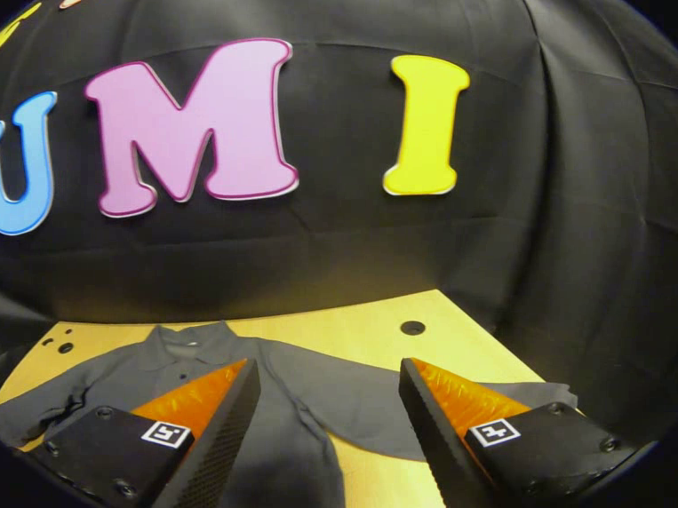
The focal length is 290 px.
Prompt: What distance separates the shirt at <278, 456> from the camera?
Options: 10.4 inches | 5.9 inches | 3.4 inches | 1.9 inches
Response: 10.4 inches

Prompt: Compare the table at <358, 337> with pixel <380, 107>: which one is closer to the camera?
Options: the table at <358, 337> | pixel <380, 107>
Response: pixel <380, 107>

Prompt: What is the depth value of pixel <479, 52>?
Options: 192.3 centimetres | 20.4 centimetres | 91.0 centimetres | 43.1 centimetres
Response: 43.1 centimetres

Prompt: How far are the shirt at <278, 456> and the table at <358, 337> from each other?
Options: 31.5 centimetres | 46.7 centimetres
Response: 31.5 centimetres

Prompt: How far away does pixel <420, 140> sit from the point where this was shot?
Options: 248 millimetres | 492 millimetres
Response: 492 millimetres

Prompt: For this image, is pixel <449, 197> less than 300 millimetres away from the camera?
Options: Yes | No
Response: No

